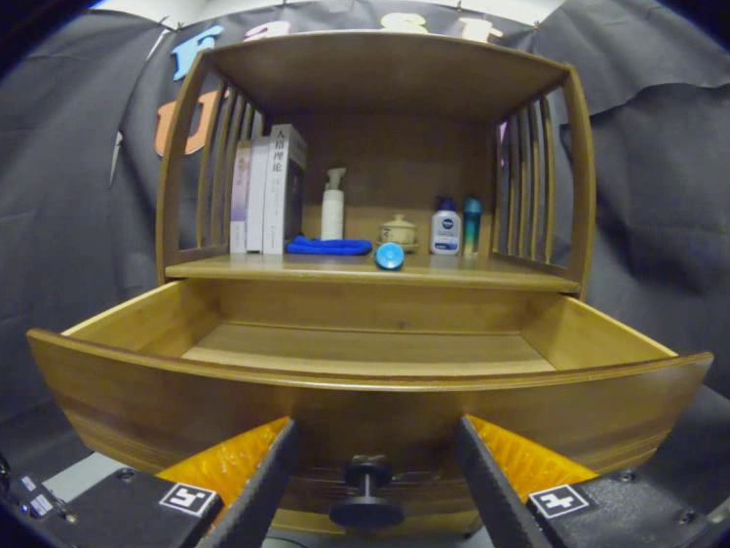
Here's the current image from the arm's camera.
Operator: How far off is the countertop seen at column 493, row 277 from whoever took this picture, in metres?
Robot: About 0.337 m
Operator: What is the depth value of point column 163, row 413, in metres?
Robot: About 0.137 m
Operator: distance from camera to point column 544, row 138, in metres?
Robot: About 0.395 m
